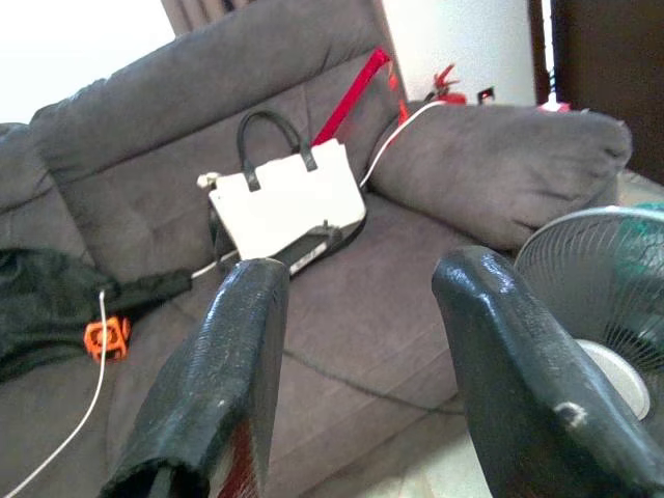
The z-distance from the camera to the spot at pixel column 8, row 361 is 82.8 cm.
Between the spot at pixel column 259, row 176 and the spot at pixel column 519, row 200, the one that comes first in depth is the spot at pixel column 519, row 200.
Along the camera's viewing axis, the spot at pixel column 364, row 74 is 92.7 cm out.
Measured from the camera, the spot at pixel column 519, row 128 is 69.8 cm away.
